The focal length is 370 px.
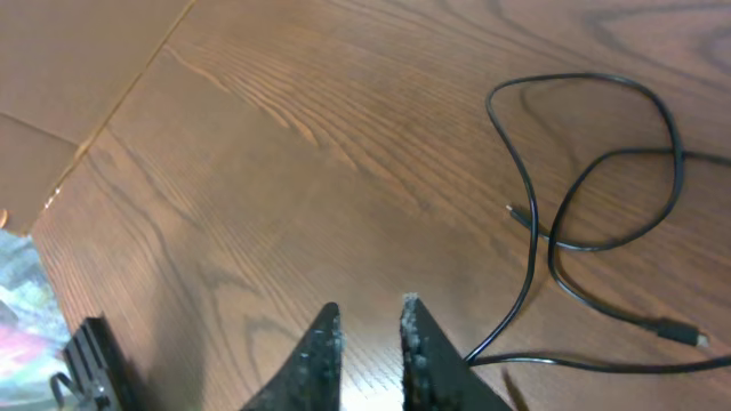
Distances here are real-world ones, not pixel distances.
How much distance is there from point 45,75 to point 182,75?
0.232 meters

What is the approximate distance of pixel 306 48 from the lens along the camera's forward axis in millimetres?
536

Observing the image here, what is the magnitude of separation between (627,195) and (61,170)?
925 millimetres

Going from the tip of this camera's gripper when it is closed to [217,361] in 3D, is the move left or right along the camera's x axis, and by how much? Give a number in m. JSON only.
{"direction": "left", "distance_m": 0.165}

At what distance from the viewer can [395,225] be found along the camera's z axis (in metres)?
0.378

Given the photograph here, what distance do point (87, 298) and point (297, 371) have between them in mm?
673

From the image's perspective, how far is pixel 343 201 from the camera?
1.367 ft

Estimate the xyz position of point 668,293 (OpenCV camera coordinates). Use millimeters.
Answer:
(220, 65, 263)

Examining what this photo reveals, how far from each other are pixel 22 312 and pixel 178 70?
643 mm

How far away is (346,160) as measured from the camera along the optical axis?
434 mm

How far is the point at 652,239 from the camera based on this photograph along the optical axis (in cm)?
27.8

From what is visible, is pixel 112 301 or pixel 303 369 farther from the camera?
pixel 112 301

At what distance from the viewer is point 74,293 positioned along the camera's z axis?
594mm

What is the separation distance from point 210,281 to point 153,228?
0.534 ft

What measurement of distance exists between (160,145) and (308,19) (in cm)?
32.4

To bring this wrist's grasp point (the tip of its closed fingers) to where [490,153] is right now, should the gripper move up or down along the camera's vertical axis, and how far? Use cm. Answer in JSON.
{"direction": "up", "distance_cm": 8.3}

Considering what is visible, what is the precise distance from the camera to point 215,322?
0.442 metres

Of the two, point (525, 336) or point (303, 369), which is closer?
point (303, 369)

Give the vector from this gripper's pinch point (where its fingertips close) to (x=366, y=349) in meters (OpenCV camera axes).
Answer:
(0.004, 0.103, 0.254)

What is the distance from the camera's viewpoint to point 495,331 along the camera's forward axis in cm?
30.4

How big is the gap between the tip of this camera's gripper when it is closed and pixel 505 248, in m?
0.260

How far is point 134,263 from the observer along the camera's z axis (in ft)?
1.803

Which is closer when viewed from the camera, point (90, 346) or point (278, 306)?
point (278, 306)

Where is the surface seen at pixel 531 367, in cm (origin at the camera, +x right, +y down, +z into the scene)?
(13.1, 12.7, 28.5)

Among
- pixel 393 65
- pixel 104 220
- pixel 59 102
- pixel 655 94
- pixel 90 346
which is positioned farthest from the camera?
pixel 59 102

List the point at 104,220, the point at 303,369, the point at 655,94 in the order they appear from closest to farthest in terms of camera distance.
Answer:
the point at 303,369 → the point at 655,94 → the point at 104,220

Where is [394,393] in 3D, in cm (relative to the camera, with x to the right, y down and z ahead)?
(2.8, 16.7, 32.4)
